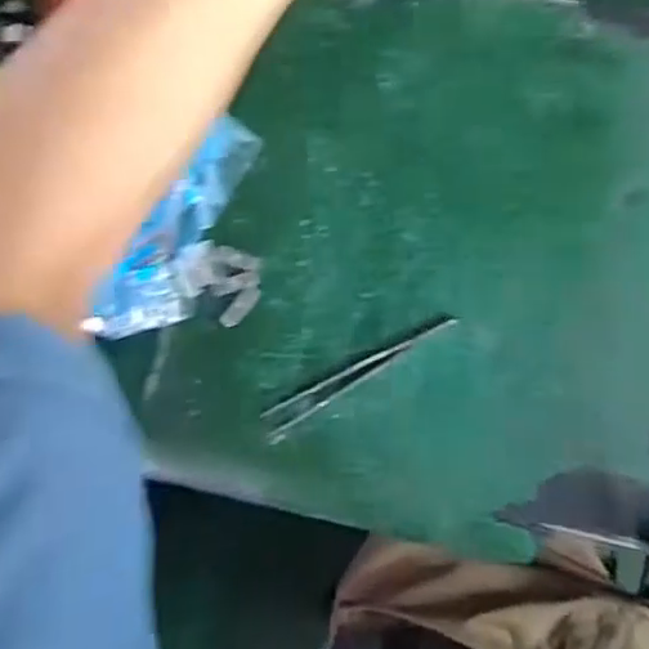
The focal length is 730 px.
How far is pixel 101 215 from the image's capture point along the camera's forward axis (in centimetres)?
26.0

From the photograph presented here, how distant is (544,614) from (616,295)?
10.26 inches

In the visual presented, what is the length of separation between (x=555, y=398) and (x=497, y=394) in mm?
31

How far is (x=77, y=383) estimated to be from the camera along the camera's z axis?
0.224 m

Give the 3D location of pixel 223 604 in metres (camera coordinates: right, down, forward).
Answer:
(-0.091, 0.254, 0.684)

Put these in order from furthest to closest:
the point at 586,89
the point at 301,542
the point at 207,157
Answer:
the point at 301,542 → the point at 207,157 → the point at 586,89

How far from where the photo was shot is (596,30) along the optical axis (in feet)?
1.268

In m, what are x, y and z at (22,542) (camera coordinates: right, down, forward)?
(-0.079, 0.057, 0.200)

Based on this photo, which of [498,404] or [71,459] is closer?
[71,459]

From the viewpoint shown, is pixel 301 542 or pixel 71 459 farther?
pixel 301 542

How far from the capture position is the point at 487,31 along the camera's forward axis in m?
0.401

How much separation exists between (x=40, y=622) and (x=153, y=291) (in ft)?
0.839

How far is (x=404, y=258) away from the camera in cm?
40.6

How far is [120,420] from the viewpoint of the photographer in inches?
9.29

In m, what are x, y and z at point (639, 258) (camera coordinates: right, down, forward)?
(0.165, -0.035, 0.372)

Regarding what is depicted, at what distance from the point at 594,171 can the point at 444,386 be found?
0.461 ft

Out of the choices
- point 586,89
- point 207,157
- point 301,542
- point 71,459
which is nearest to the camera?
point 71,459

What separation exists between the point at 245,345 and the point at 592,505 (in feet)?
0.683

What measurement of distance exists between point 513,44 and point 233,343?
23.1 cm

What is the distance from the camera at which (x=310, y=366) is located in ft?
1.370

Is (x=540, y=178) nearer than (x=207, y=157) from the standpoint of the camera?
Yes

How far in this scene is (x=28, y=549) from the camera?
0.657 feet

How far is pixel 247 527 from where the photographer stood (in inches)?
27.53
